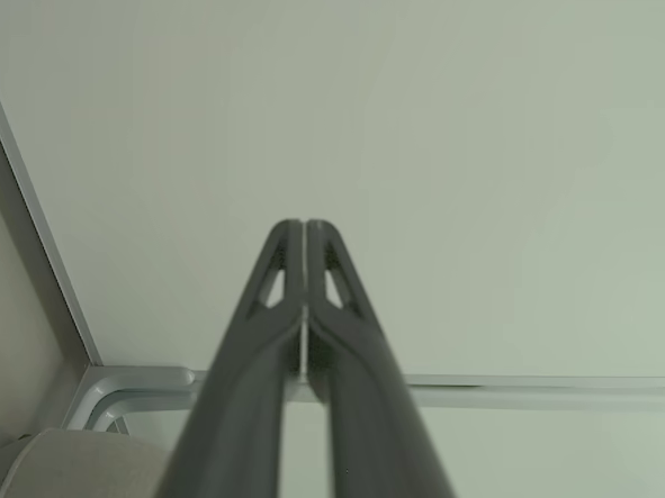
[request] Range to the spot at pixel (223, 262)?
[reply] 76.5 cm
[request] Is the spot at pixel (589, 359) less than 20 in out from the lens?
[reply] no
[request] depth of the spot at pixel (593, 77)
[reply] 57.4 cm
